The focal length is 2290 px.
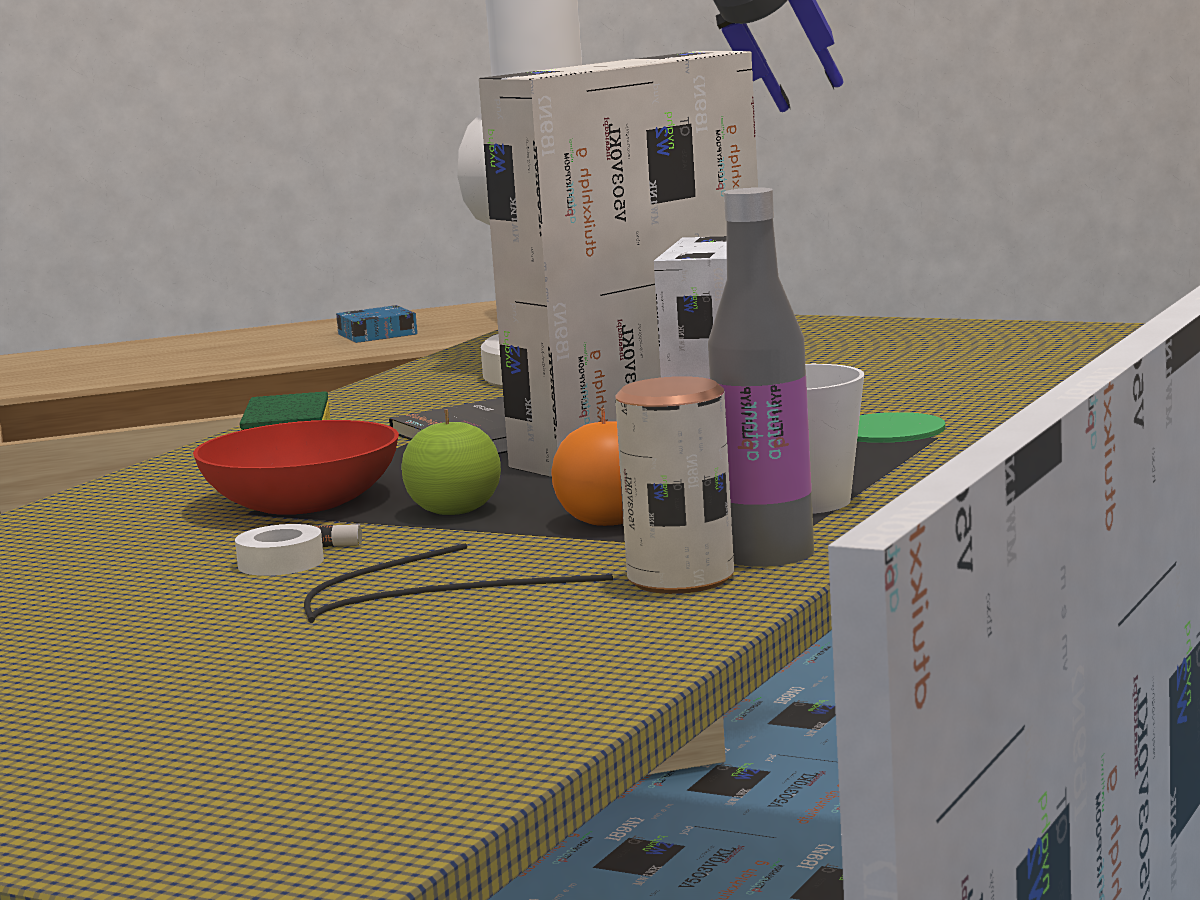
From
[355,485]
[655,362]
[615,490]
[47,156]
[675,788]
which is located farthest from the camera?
[47,156]

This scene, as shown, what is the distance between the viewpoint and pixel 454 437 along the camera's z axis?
1.578 metres

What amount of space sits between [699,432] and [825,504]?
0.208 metres

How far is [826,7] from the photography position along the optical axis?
4.710m

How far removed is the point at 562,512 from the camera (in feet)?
5.220

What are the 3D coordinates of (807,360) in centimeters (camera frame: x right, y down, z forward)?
(18.6, -8.0, 205.5)

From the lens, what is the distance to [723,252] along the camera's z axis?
1.608m

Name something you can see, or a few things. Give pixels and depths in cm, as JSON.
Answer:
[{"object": "bottle", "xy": [762, 392], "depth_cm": 140.4}]

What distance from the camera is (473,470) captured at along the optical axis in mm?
1574

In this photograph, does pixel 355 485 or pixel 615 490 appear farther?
pixel 355 485

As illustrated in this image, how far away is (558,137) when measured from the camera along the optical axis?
1.640 metres

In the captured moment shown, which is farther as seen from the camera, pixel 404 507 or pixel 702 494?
pixel 404 507

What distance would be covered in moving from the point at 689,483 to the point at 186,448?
0.639m

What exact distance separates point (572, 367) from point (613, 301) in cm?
6.0

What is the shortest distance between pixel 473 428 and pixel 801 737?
4.734ft

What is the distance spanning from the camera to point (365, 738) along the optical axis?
3.858ft

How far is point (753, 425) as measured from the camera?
4.622 feet

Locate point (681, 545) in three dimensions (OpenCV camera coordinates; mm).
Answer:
(49, 57, 1375)
